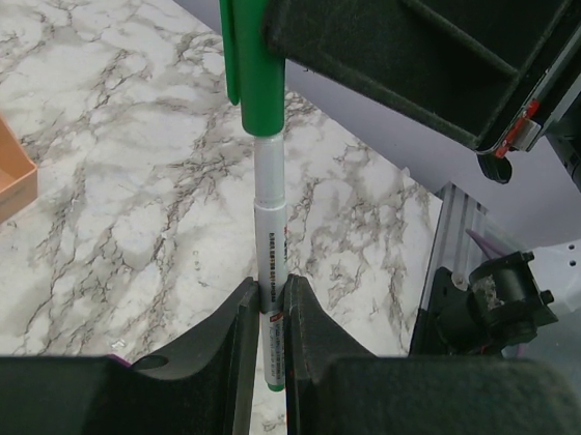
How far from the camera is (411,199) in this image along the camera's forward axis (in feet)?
2.17

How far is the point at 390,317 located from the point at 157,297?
0.923 feet

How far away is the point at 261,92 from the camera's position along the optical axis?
9.8 centimetres

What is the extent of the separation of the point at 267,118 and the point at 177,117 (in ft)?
1.50

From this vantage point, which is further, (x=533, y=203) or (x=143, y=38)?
(x=533, y=203)

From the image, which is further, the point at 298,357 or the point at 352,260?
the point at 352,260

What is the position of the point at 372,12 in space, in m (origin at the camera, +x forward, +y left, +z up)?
(0.097, -0.019, 0.048)

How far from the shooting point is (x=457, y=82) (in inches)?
4.83

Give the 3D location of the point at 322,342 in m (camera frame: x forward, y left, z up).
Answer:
(0.085, -0.007, -0.027)

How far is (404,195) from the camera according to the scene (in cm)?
66.1

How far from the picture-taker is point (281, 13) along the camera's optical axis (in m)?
0.09

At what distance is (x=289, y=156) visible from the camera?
1.914 ft

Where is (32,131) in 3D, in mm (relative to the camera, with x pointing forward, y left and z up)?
(420, 265, 89)

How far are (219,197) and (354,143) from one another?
0.946 ft

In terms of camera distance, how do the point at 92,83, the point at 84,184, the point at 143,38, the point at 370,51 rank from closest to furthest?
the point at 370,51 → the point at 84,184 → the point at 92,83 → the point at 143,38

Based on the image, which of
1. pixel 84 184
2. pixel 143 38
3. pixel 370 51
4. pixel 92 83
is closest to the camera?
pixel 370 51

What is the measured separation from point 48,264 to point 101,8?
1.331 ft

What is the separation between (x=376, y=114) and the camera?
69.5 centimetres

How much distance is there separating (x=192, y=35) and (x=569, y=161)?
56.8 centimetres

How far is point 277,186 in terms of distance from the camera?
0.380 feet

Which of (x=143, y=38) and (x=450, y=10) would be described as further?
(x=143, y=38)

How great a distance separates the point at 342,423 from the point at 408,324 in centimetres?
50.9

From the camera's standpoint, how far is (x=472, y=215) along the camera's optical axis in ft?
2.35
